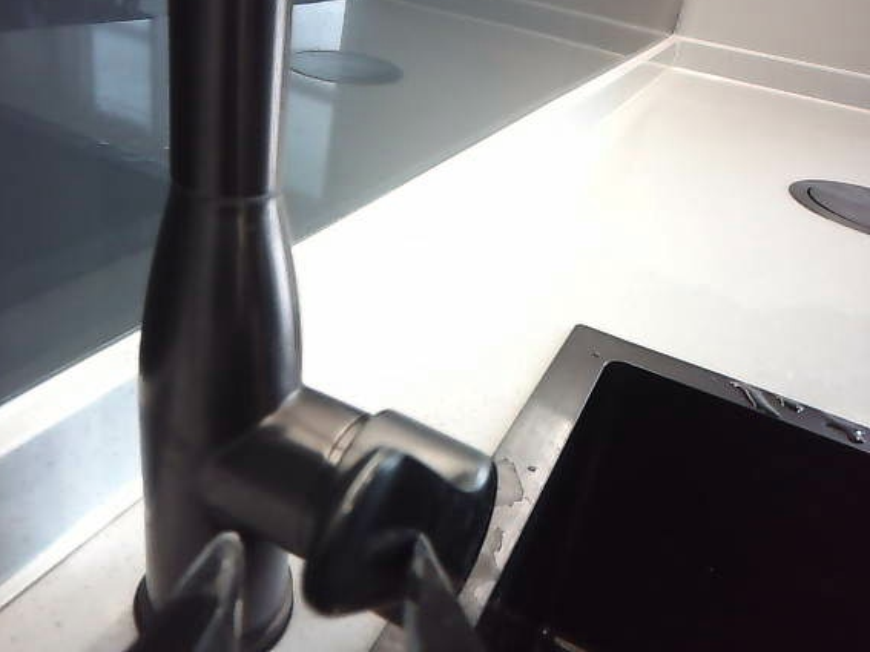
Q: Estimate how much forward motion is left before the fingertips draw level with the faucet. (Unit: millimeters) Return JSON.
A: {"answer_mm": 62}
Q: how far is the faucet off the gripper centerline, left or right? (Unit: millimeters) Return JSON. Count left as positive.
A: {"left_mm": 25}
